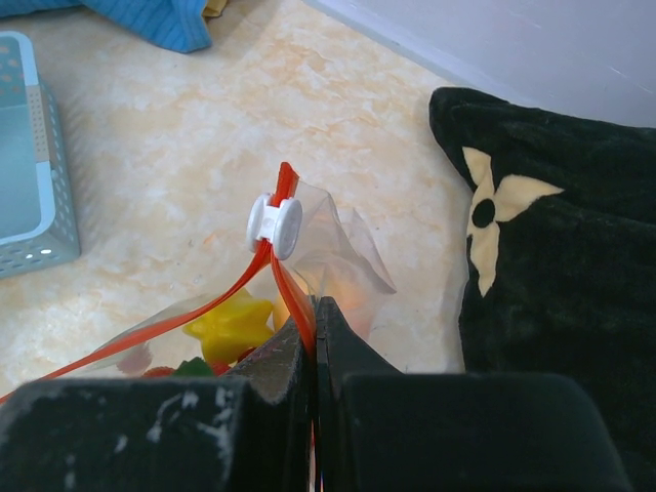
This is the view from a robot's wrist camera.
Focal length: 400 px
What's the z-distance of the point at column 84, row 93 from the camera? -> 44.5 cm
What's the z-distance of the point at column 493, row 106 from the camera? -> 39.9 cm
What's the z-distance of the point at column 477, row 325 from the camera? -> 36.9 cm
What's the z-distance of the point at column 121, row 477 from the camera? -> 2.9 cm
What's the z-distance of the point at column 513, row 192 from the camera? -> 35.5 cm
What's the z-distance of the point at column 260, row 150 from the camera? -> 45.3 cm
